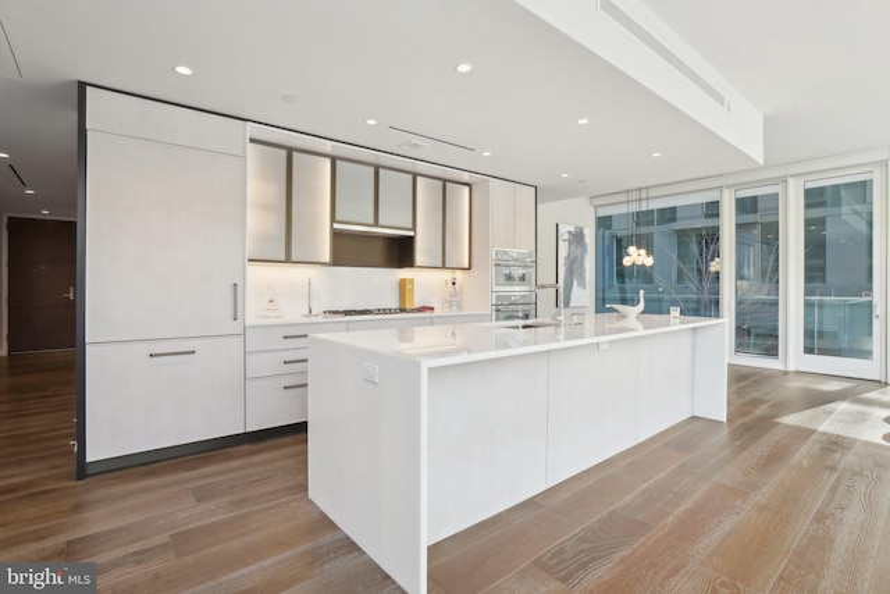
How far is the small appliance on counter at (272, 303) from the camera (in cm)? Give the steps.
Edge pixels: (271, 285), (271, 318)
True size ≈ 30.5 cm
Apparent size = 318 - 285 = 33 px
Focal length ≈ 450 px
Distance = focal length · true size / apparent size = 450 · 30.5 / 33 = 415.9 cm
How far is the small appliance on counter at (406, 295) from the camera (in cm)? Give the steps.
Edge pixels: (406, 277), (407, 309)
True size ≈ 36.7 cm
Apparent size = √((407 - 406)² + (309 - 277)²) = 32 px
Distance = focal length · true size / apparent size = 450 · 36.7 / 32 = 516.1 cm
